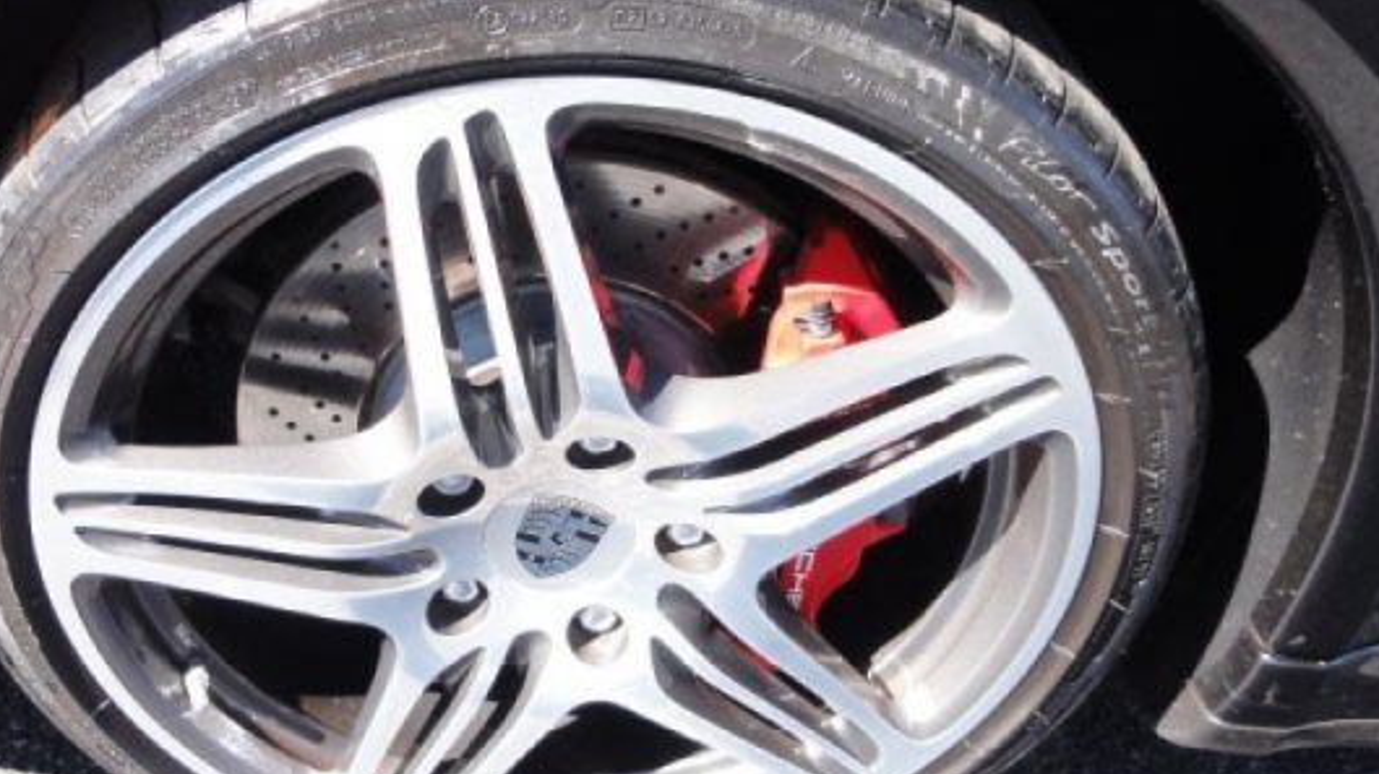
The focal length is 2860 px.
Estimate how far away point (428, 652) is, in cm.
148.1
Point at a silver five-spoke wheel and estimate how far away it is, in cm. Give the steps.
Position in the image: (561, 499)
Opposite edges: (37, 514), (1093, 475)
Size in pixels = √((1093 - 37)² + (514 - 475)²) = 1057 px
True size ≈ 53.2 cm
Depth = focal length · true size / size in pixels = 2860 · 53.2 / 1057 = 143.9 cm
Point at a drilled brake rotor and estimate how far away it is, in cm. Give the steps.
Position in the image: (613, 220)
Opposite edges: (243, 366), (775, 220)
Size in pixels = √((775 - 243)² + (366 - 220)²) = 552 px
True size ≈ 28.8 cm
Depth = focal length · true size / size in pixels = 2860 · 28.8 / 552 = 149.2 cm
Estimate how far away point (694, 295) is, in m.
1.504
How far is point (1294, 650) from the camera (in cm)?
147.0
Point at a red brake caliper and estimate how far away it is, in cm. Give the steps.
Position in the image: (812, 332)
Opposite edges: (812, 618), (827, 222)
Size in pixels = √((827 - 812)² + (618 - 222)²) = 396 px
True size ≈ 20.5 cm
Depth = focal length · true size / size in pixels = 2860 · 20.5 / 396 = 148.1 cm
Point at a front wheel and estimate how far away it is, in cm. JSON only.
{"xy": [572, 413], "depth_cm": 139.2}
